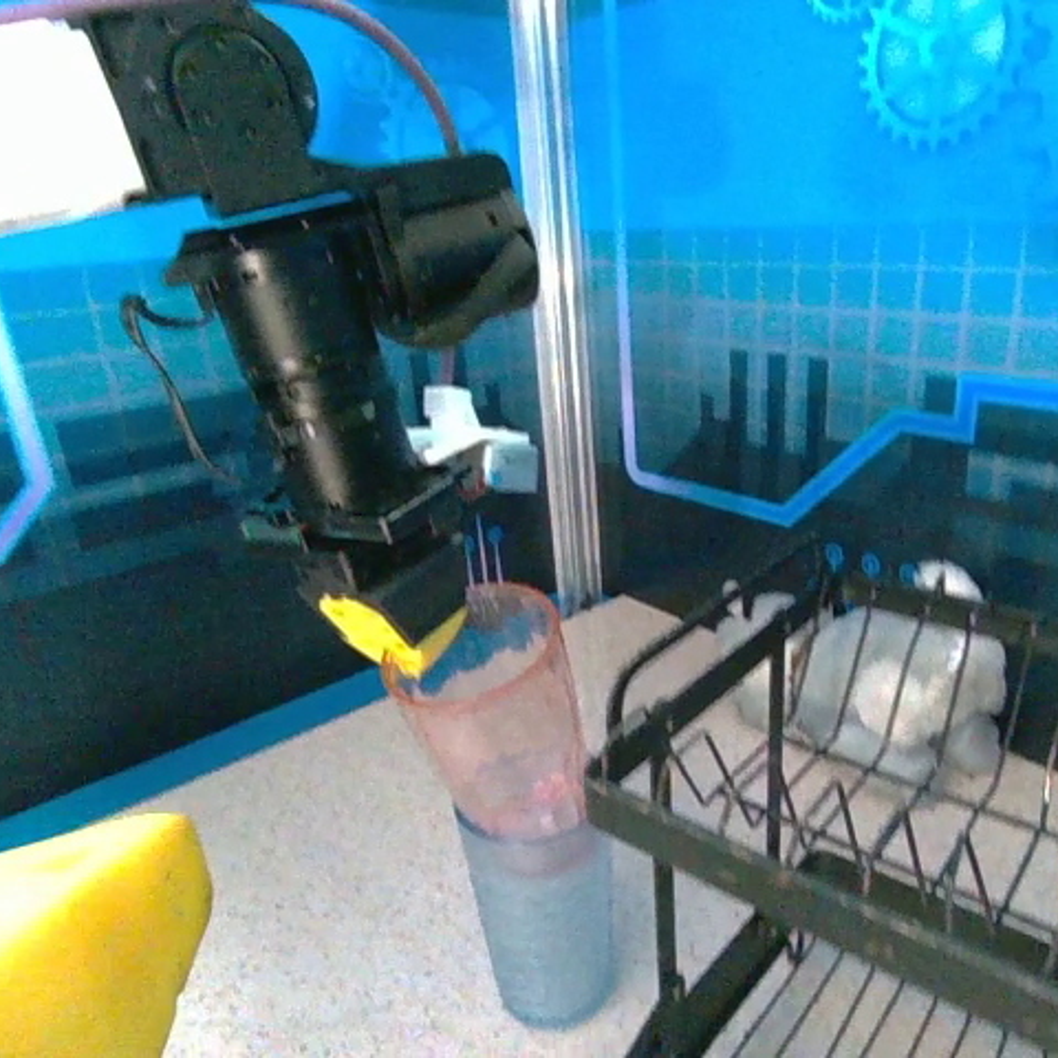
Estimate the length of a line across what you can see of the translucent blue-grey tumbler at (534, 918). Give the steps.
True span ≈ 6.9 cm
Edge pixels: (481, 921), (611, 916)
Span in the image = √((611 − 481)² + (921 − 916)²) = 130 px
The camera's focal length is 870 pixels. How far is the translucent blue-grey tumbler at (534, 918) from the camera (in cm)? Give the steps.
Depth = focal length × true span ÷ span in the image = 870 × 6.9 ÷ 130 = 46.2 cm
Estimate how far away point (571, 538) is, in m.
1.003
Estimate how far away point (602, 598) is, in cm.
103.2
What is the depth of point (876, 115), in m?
0.632
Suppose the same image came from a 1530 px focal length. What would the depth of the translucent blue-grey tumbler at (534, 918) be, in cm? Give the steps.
Depth = focal length × true span ÷ span in the image = 1530 × 6.9 ÷ 130 = 81.2 cm
